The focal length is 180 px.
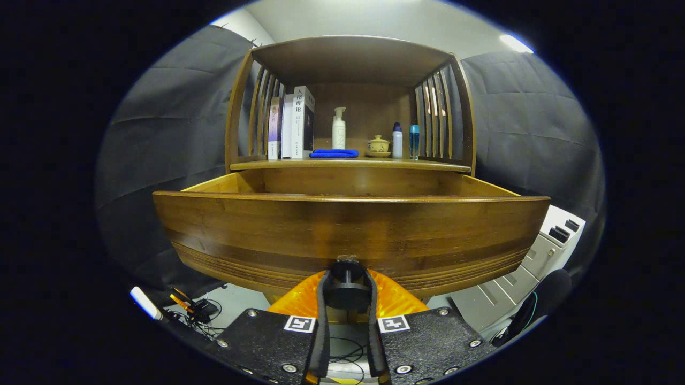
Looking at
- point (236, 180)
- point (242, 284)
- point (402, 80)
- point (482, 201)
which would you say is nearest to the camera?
point (482, 201)

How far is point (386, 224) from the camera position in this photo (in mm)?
137

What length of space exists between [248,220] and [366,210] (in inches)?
4.08

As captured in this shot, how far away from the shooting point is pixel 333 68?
1.401 feet

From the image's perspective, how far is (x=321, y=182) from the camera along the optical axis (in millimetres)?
423

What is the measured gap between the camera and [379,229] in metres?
0.14

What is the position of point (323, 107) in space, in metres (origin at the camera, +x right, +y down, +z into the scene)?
(-0.090, -0.410, 0.590)

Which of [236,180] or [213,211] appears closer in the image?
[213,211]

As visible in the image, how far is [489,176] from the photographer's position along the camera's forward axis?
858 mm

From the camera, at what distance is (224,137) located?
2.493 feet

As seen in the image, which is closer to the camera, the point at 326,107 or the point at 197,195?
the point at 197,195

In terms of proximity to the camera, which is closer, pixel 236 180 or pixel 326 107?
pixel 236 180

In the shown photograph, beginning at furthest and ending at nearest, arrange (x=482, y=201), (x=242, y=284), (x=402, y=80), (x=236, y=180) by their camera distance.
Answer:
(x=402, y=80) → (x=236, y=180) → (x=242, y=284) → (x=482, y=201)

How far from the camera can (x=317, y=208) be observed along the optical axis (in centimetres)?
13.3

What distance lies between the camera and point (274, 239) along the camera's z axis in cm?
14.4

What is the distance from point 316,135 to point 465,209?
2.017 feet

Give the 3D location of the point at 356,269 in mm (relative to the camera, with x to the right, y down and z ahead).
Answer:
(9, 69, 140)

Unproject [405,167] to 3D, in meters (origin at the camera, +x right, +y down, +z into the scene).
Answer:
(0.114, -0.072, 0.318)

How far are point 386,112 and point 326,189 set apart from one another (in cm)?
45.3

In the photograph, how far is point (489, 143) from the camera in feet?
2.65

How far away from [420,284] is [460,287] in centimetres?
6.4

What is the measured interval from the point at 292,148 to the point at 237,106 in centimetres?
22.6

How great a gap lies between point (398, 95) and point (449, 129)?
33.7cm
